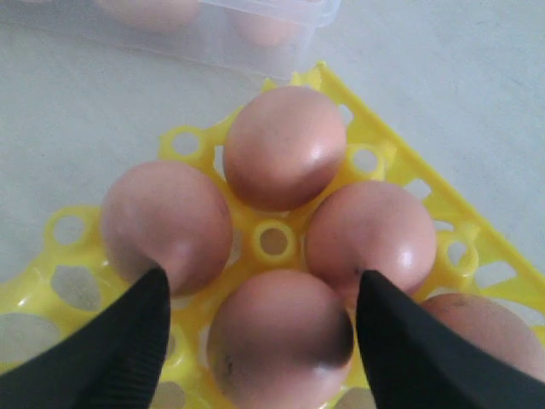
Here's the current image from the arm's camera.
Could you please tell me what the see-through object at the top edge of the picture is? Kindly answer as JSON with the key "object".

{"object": "clear plastic container"}

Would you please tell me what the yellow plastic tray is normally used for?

It is normally used for holding eggs securely so that they don't roll around or break.

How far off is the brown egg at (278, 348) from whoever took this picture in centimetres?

10.6

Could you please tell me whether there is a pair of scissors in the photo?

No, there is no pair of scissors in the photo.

